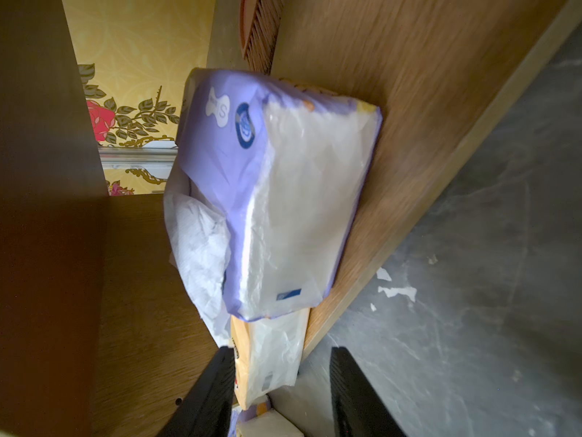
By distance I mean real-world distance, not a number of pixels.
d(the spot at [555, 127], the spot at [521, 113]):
0.010 meters
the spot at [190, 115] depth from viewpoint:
0.122 meters
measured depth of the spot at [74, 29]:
0.377 meters
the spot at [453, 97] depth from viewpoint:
0.082 meters
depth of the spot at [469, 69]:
0.078 meters
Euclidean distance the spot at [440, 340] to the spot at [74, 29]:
0.595 meters
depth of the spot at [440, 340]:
0.111 meters
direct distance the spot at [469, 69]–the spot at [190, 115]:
0.114 meters
